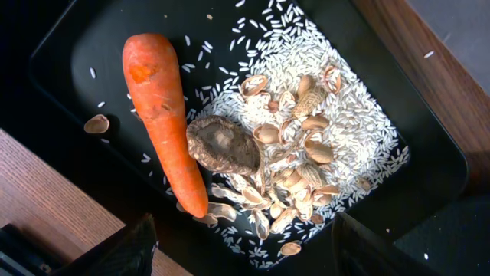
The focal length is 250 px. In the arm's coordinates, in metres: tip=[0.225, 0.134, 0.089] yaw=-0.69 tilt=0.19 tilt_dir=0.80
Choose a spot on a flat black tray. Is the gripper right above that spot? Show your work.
Flat black tray: pixel (62, 46)
Going straight down, the gripper lands at: (242, 160)
Gap right in the picture ≈ -0.121 m
Gap up in the picture ≈ 0.073 m
Picture right, in the arm's axes = (cos(yaw), sin(yaw)) = (cos(-0.69), sin(-0.69)) = (0.771, -0.637)
Picture up, in the arm's axes = (-sin(yaw), cos(yaw)) = (0.637, 0.771)
Move = gap right · picture right + gap up · picture up = -0.121 · (0.771, -0.637) + 0.073 · (0.637, 0.771) = (-0.047, 0.133) m
New position = tip + move = (0.225, 0.134) + (-0.047, 0.133) = (0.178, 0.267) m
Distance to move = √((-0.047)² + 0.133²) = 0.141 m
Lined up (within 0.02 m)? 0.141 ≥ 0.02, so no
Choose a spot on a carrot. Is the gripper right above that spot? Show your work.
Carrot: pixel (164, 115)
Going straight down, the gripper lands at: (242, 160)
Gap right in the picture ≈ -0.047 m
Gap up in the picture ≈ 0.031 m
Picture right, in the arm's axes = (cos(yaw), sin(yaw)) = (cos(-0.69), sin(-0.69)) = (0.771, -0.637)
Picture up, in the arm's axes = (-sin(yaw), cos(yaw)) = (0.637, 0.771)
Move = gap right · picture right + gap up · picture up = -0.047 · (0.771, -0.637) + 0.031 · (0.637, 0.771) = (-0.016, 0.054) m
New position = tip + move = (0.225, 0.134) + (-0.016, 0.054) = (0.209, 0.188) m
Distance to move = √((-0.016)² + 0.054²) = 0.056 m
Lined up (within 0.02 m)? 0.056 ≥ 0.02, so no
